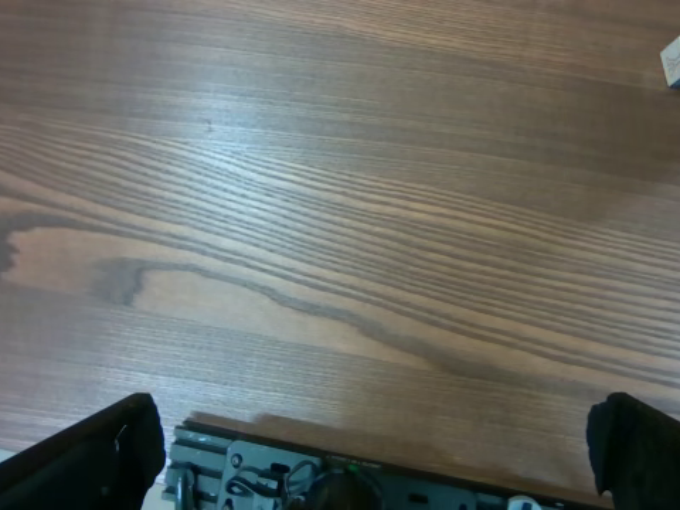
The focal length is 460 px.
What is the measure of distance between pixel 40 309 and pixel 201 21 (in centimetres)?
29.2

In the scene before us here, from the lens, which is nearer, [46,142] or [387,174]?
[387,174]

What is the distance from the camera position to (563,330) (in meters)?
0.363

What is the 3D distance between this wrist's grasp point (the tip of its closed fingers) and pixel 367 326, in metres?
0.293

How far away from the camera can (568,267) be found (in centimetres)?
36.5

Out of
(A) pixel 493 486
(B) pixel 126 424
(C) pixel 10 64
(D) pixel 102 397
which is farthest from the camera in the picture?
(C) pixel 10 64

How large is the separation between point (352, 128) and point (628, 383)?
0.314m

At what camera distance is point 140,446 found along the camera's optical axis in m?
0.091

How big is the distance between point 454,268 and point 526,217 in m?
0.074

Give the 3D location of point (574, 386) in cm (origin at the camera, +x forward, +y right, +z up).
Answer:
(36.0, 19.3, -10.8)

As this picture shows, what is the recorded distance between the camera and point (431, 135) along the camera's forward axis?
1.271ft

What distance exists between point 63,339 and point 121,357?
0.182 ft

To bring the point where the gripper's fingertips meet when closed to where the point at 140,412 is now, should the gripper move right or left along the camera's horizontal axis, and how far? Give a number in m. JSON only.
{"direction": "left", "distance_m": 0.046}

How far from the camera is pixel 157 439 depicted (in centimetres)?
10.0

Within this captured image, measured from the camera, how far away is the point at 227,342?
1.321 ft

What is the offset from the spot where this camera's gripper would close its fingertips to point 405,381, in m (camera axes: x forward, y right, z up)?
(0.285, 0.047, -0.072)

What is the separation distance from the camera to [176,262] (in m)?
0.413

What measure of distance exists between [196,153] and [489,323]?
0.956 feet

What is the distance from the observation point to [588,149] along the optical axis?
14.50 inches

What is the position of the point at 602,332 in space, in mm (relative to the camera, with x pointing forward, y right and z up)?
(358, 217, -64)

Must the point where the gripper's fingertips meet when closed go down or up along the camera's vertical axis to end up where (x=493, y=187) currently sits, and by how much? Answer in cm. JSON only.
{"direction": "up", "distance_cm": 9.1}

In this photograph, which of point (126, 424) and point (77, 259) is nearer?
point (126, 424)

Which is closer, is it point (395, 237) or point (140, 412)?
point (140, 412)

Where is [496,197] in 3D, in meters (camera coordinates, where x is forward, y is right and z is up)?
(0.377, 0.132, 0.048)

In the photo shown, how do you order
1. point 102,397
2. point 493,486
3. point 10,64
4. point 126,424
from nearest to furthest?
1. point 126,424
2. point 493,486
3. point 102,397
4. point 10,64

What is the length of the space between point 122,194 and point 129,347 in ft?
0.439

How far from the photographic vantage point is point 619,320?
357 mm
